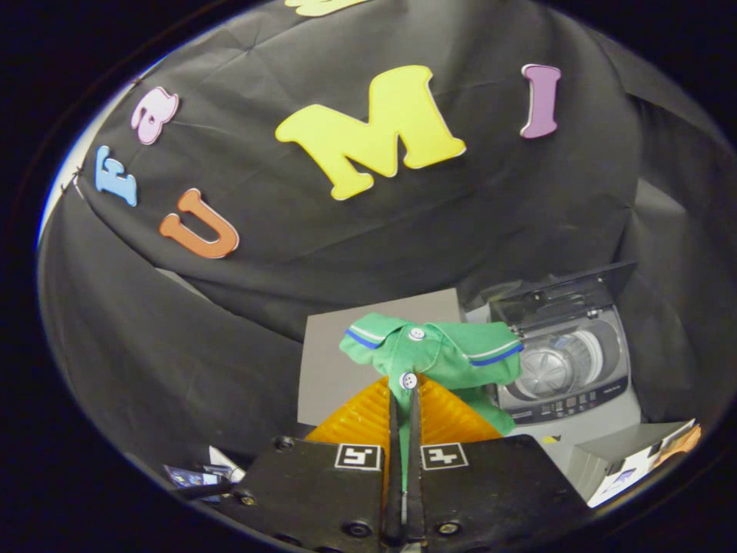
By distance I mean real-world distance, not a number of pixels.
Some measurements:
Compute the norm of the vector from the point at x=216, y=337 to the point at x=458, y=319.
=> 99.7 cm
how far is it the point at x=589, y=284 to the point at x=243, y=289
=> 121.5 cm
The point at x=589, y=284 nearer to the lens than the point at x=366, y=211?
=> Yes
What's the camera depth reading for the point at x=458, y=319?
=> 45.3 cm
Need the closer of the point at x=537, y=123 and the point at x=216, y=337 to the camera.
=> The point at x=537, y=123
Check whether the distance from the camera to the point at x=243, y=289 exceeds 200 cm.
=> No
